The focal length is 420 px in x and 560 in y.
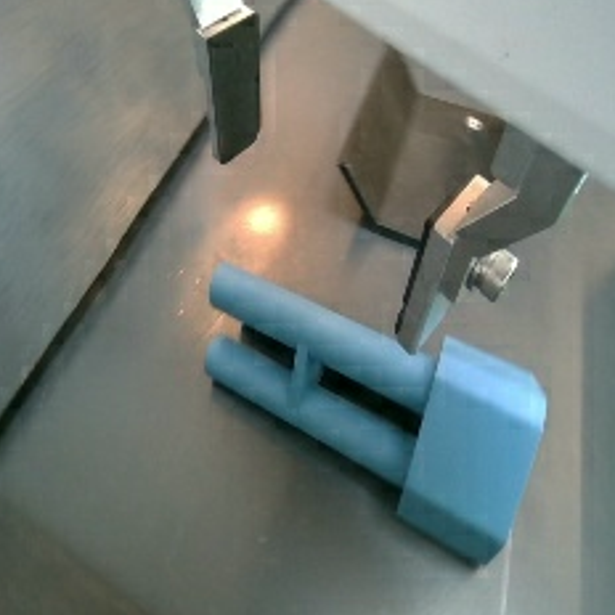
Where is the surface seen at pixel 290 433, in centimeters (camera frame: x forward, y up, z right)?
(21.6, -4.9, -0.9)

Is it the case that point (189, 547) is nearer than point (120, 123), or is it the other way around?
point (189, 547)

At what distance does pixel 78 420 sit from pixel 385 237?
0.663ft

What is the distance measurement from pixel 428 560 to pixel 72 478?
17.5 centimetres

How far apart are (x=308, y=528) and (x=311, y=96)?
0.854ft

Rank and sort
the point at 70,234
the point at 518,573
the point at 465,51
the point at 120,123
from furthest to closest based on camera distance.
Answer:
the point at 120,123 > the point at 70,234 > the point at 518,573 > the point at 465,51

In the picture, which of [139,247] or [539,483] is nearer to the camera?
[539,483]

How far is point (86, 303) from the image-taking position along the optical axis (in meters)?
0.250

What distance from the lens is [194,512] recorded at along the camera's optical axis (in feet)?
0.648

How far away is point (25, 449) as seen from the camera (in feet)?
0.688

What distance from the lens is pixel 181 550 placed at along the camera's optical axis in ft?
0.623

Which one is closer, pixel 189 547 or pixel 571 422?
pixel 189 547

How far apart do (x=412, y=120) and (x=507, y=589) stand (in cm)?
24.3

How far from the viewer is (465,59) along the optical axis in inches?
2.65

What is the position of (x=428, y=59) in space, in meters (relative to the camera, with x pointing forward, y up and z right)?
(0.071, 0.032, 0.020)

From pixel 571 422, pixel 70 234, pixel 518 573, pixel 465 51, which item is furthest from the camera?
pixel 70 234

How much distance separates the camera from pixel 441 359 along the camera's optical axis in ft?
0.554

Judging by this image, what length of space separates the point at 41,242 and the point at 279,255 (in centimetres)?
14.1

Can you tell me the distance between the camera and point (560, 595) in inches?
7.29

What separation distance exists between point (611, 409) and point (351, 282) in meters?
0.148

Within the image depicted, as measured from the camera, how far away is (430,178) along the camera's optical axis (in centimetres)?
29.2

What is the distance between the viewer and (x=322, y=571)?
0.187m

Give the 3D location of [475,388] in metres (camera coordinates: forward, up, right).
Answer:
(0.162, -0.023, 0.065)
